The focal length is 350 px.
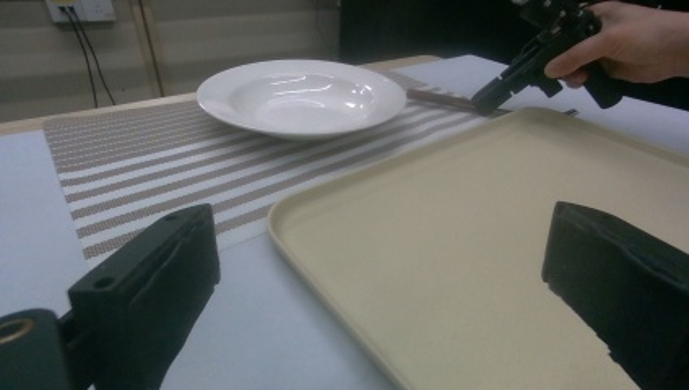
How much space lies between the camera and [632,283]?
2.61 inches

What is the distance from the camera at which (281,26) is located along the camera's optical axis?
1.594 meters

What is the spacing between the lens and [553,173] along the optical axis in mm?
319

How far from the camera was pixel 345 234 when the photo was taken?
0.236 meters

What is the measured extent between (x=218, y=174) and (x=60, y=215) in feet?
0.357

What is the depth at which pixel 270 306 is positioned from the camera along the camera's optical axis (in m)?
0.191

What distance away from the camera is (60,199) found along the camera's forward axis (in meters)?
0.255

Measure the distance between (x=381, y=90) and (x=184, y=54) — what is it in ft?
4.214

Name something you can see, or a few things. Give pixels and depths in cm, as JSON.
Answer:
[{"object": "knife", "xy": [439, 99], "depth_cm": 45.9}, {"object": "tray", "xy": [488, 244], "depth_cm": 23.6}, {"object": "plate", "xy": [301, 93], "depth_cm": 42.7}]

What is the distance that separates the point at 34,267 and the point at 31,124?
9.49 inches

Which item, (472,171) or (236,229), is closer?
(236,229)

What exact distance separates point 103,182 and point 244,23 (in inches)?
56.28

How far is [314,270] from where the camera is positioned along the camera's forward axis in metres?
0.209

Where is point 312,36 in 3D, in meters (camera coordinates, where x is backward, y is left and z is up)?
(-1.716, 0.156, 0.775)

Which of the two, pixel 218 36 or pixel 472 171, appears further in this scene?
pixel 218 36

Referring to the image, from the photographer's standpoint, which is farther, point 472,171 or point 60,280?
point 472,171

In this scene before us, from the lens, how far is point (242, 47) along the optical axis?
1.530 meters

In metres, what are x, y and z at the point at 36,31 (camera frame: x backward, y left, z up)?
(-1.073, 0.943, 0.501)
